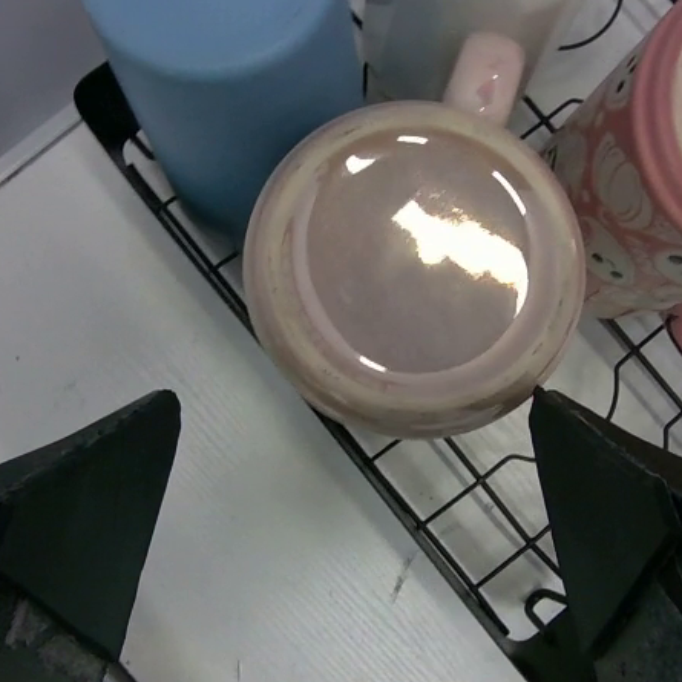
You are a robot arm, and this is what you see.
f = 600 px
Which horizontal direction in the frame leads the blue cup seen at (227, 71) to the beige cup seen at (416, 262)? Right.
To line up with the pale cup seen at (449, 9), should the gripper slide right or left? Right.
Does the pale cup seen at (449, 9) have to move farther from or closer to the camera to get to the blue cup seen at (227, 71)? Closer.
